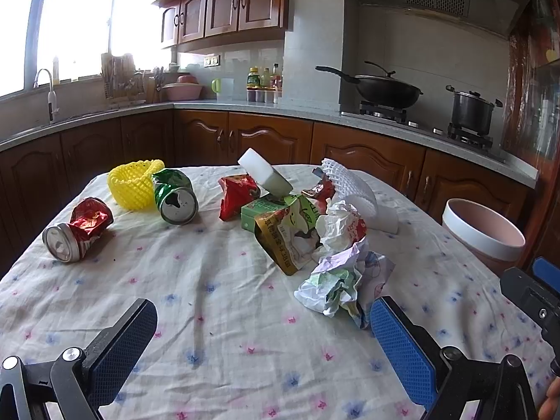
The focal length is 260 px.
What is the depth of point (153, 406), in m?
0.13
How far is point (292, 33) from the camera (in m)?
1.10
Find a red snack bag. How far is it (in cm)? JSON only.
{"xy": [240, 190], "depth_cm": 35.3}
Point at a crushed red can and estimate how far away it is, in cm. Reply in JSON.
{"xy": [67, 241], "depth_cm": 23.3}
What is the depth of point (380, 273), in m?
0.18
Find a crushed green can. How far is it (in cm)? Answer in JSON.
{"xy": [173, 188], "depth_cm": 31.7}
